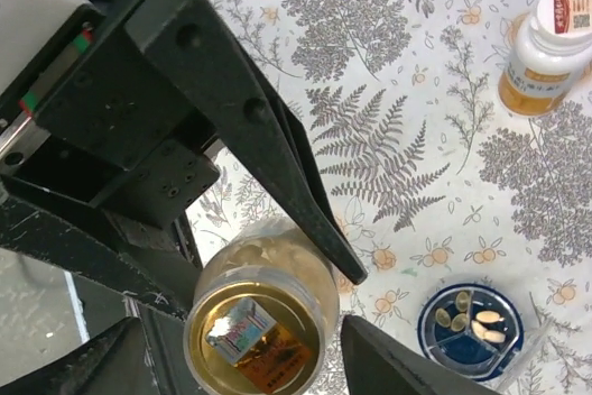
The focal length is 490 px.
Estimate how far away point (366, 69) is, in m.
0.44
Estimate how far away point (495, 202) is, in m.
0.39
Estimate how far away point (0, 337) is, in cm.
51.8
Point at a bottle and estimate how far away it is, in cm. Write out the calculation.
Location: (555, 48)
Endpoints: (521, 25), (585, 68)
Apparent span = sqrt((585 - 521)^2 + (68 - 25)^2) = 77 px
Physical span ≈ 5.0 cm
Distance = focal length * physical span / apparent span = 490 * 5.0 / 77 = 31.8 cm
